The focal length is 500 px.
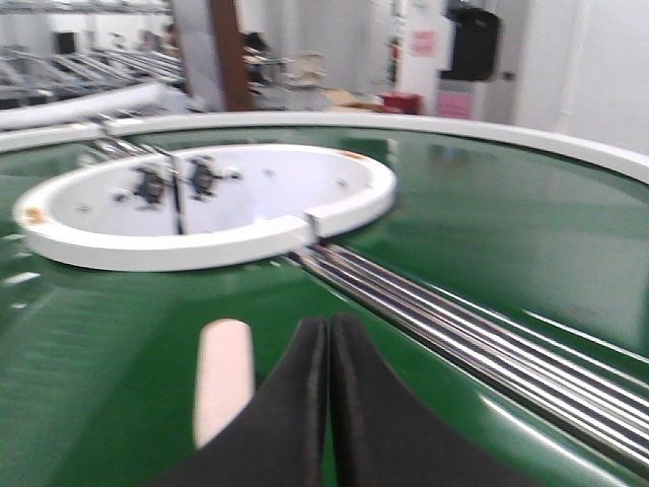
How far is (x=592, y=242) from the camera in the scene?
0.73 metres

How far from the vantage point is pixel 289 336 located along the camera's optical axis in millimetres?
514

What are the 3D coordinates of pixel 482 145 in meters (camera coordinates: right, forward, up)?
(0.427, 1.370, 0.221)

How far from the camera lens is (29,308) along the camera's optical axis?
1.879ft

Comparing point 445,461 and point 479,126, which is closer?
point 445,461

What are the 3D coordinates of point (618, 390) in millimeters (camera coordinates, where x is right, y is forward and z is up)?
(251, 434, -140)

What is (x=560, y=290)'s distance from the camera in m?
0.60

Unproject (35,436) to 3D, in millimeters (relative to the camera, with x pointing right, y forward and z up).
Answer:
(-224, 392, -163)

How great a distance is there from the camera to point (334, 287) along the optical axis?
622mm

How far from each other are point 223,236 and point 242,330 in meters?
0.26

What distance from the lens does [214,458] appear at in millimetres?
66

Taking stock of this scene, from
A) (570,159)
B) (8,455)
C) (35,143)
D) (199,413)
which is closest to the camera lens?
(199,413)

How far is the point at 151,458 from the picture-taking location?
0.37 meters

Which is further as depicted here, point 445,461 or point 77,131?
point 77,131

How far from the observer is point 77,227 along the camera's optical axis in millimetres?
908

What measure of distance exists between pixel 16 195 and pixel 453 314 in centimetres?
87.7

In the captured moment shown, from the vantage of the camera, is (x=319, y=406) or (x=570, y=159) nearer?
(x=319, y=406)

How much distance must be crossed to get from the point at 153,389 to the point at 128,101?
5.778 ft

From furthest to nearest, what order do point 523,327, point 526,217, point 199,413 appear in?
point 526,217
point 523,327
point 199,413

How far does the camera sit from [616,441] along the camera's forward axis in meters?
0.38

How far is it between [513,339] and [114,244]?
492 mm

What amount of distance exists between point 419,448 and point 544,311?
545 millimetres

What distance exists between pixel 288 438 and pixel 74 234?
0.69 metres
